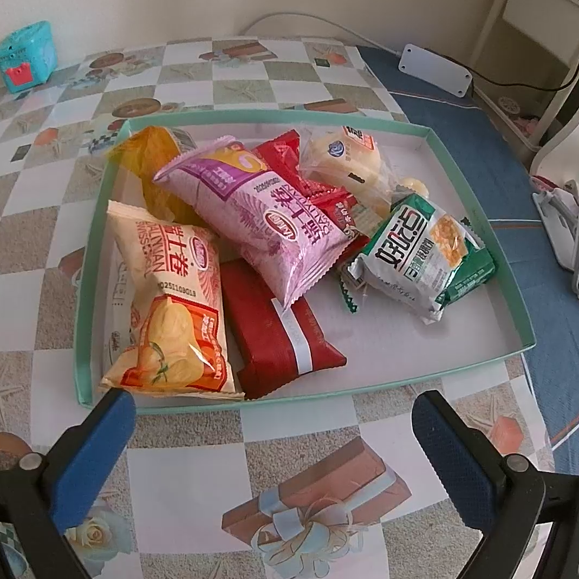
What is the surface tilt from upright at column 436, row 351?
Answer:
89 degrees
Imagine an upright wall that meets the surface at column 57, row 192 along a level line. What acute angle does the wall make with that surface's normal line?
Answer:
0 degrees
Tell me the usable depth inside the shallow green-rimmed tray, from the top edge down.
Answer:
25 millimeters
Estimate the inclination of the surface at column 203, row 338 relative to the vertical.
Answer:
36 degrees
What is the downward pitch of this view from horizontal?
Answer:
61 degrees
